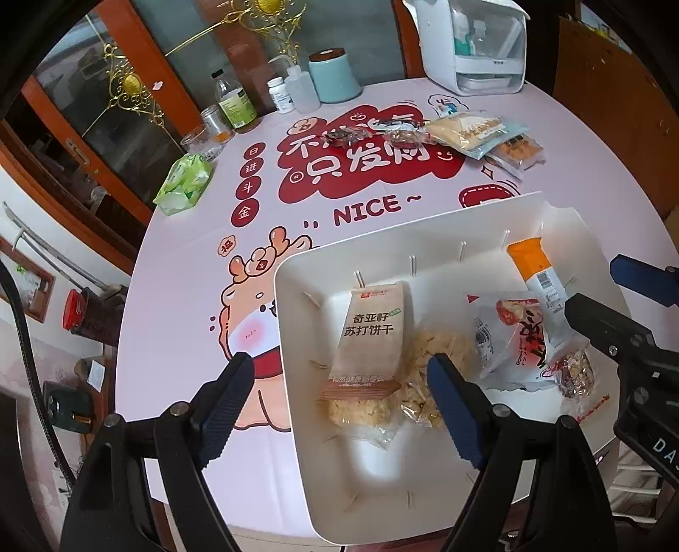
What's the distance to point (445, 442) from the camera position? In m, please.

0.20m

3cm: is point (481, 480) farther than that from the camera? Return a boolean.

true

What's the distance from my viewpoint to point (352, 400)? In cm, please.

20cm

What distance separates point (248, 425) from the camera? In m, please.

0.25m

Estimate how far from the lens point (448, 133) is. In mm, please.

316mm

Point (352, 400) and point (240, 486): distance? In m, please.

0.19m

